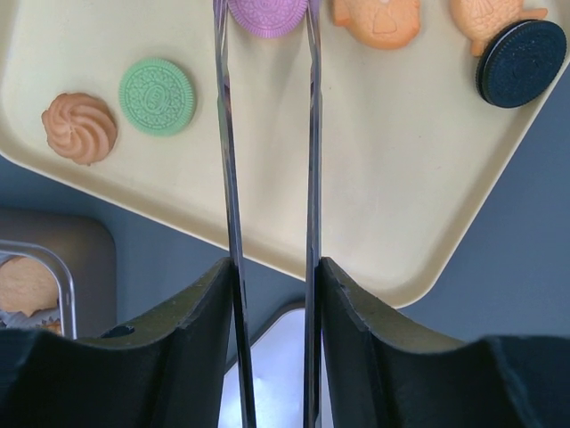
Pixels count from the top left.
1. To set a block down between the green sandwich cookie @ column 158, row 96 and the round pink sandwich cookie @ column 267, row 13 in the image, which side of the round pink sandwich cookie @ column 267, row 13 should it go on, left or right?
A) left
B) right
A
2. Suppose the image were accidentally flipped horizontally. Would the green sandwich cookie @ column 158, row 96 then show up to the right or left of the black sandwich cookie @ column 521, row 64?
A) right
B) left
A
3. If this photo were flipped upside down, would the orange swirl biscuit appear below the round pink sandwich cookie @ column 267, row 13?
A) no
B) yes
A
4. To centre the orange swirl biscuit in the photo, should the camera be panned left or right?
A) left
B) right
A
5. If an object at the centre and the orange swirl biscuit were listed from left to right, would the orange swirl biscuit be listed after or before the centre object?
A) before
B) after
A
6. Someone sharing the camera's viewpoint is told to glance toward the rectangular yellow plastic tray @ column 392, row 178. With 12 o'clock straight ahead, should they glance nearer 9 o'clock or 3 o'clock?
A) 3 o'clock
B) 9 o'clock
A
